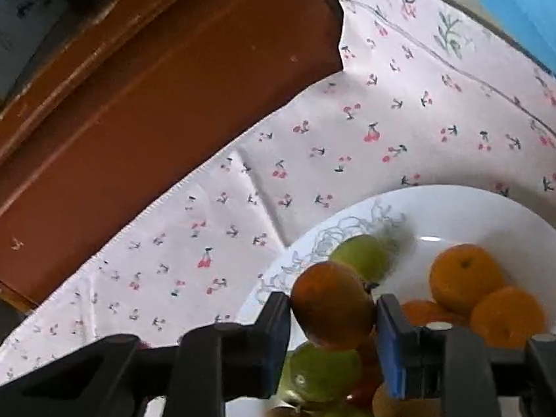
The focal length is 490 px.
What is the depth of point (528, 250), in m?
0.226
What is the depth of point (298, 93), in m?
0.430
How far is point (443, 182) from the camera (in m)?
0.297
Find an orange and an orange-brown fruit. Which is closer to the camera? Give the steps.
Orange: at (466, 271), depth: about 21.5 cm
Orange-brown fruit: at (334, 312), depth: about 13.0 cm
Comparison: 13.0 < 21.5
Closer: orange-brown fruit
